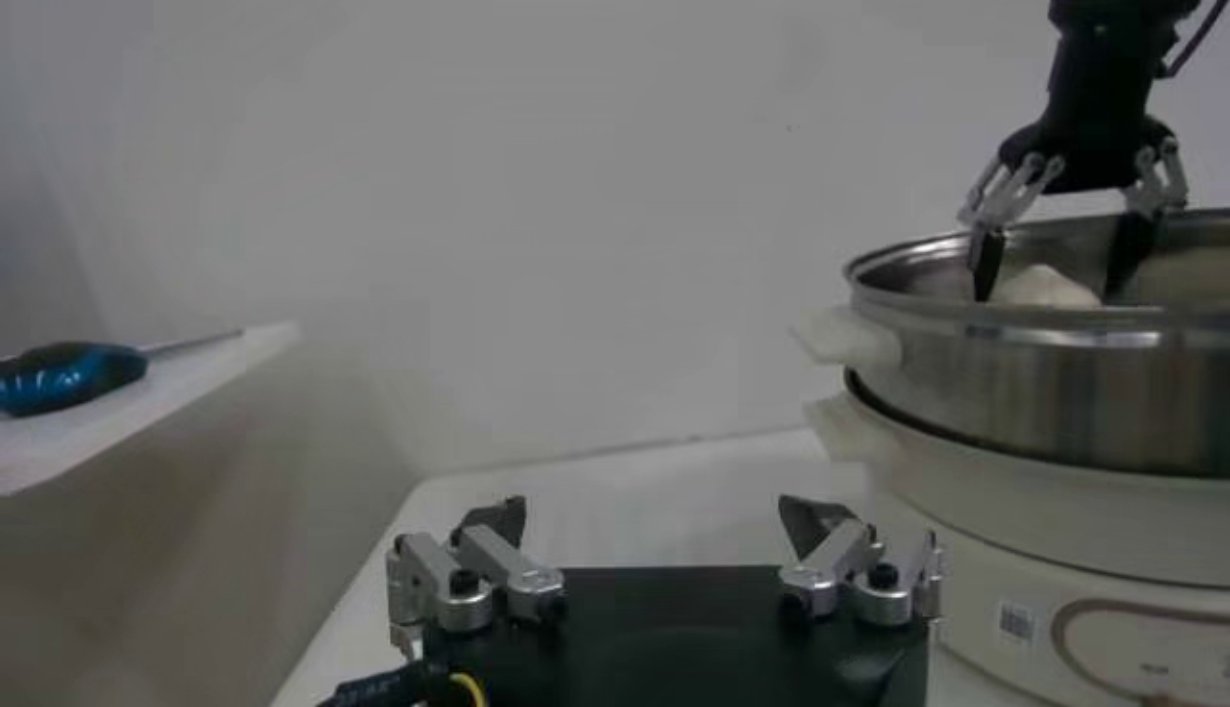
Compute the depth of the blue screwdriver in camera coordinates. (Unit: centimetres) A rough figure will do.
40
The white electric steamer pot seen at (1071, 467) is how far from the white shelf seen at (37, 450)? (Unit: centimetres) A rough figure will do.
50
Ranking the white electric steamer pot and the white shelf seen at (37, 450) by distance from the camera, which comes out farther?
white shelf
